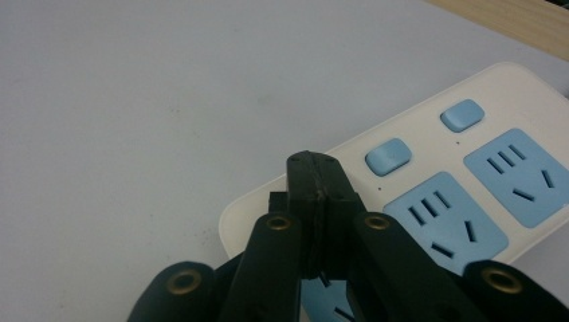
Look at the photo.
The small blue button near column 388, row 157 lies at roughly 11.7 cm from the camera.
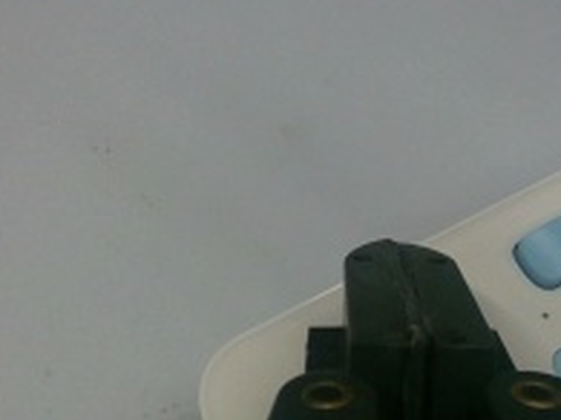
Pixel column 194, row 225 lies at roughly 15.8 cm from the camera.
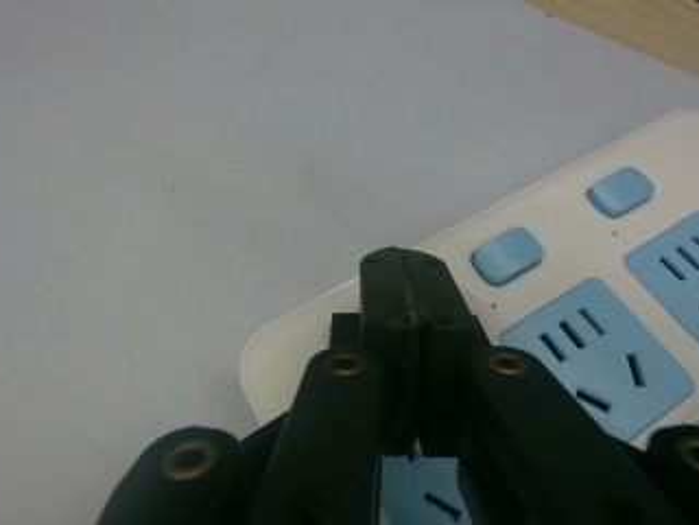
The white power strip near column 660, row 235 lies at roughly 12.5 cm from the camera.
